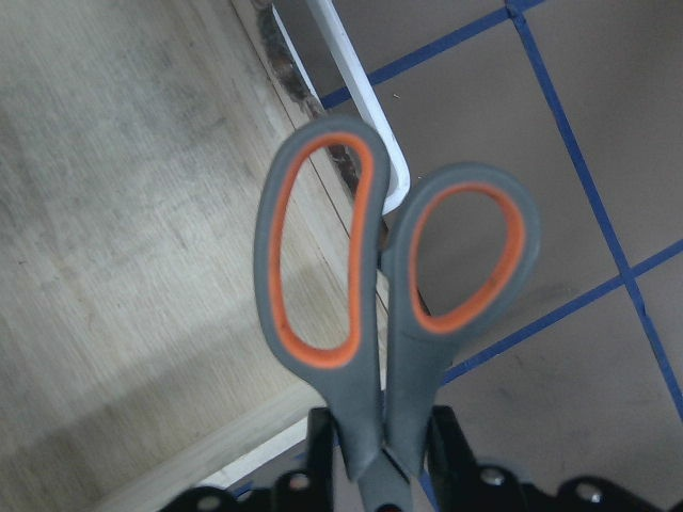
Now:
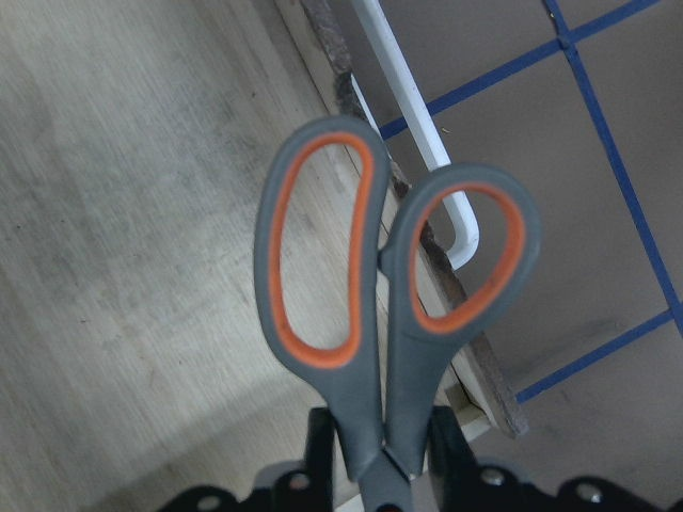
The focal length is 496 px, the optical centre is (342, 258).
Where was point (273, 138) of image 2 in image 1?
[211, 87]
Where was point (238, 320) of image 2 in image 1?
[177, 265]
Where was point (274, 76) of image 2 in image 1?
[211, 26]
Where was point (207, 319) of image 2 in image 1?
[146, 263]
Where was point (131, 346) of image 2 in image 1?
[69, 288]
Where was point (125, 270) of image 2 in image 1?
[63, 213]
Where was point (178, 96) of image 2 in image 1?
[116, 44]
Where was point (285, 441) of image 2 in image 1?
[225, 386]
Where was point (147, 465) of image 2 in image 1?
[86, 406]
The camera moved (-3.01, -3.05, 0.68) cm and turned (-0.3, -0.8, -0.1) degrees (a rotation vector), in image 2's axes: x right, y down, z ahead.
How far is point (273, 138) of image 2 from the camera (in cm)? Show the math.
Same point in image 1: (211, 87)
Lens distortion: small
Corrected for the turn = (211, 87) rotated by (0.3, 0.8, 0.1) degrees = (218, 84)
Disparity in x = 218 - 273 = -55 px
Pixels from centre = 218 - 342 = -124 px
Depth = (focal length × move right - pixels from centre × move ahead) / disparity = (496 × (-3.01) - (-124) × 0.68) / (-55) = (-1492.96 - (-84.32)) / (-55) = -1408.64 / (-55) = 25.6 cm
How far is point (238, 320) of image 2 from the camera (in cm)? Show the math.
Same point in image 1: (177, 265)
Lens distortion: small
Corrected for the turn = (177, 265) rotated by (0.3, 0.8, 0.1) degrees = (185, 262)
Disparity in y = 262 - 320 = -58 px
Pixels from centre = 262 - 258 = 4 px
Depth = (focal length × move down - pixels from centre × move ahead) / disparity = (496 × (-3.05) - 4 × 0.68) / (-58) = (-1512.8 - 2.72) / (-58) = -1515.52 / (-58) = 26.1 cm
